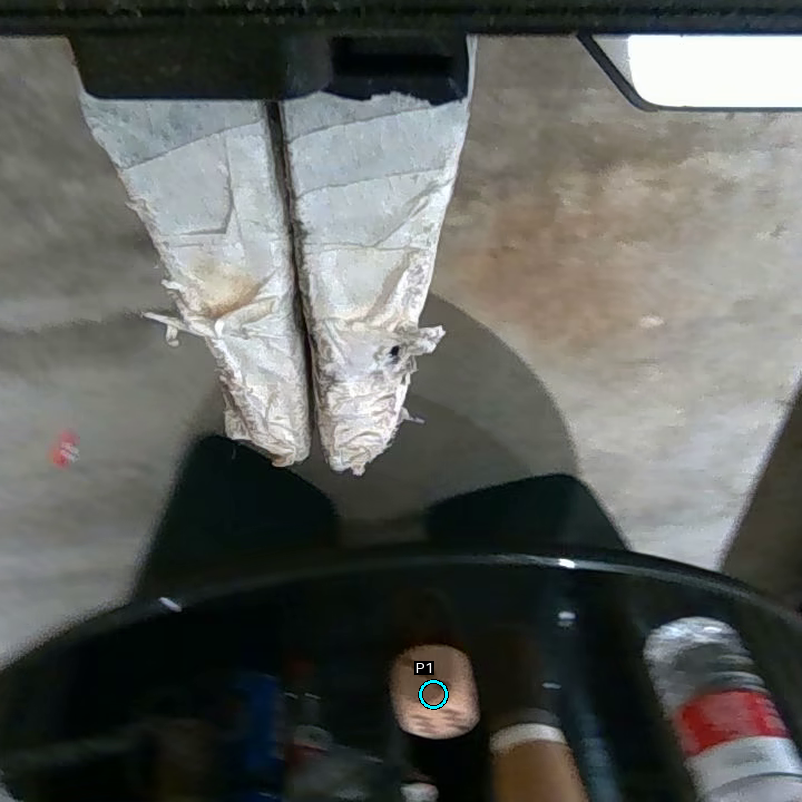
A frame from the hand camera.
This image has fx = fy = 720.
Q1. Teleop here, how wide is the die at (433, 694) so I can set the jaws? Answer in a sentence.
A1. The true width of the die at (433, 694) is 6.3 cm.

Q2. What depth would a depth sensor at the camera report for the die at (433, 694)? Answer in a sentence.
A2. From where the picture was taken, the die at (433, 694) is about 50.5 cm away.

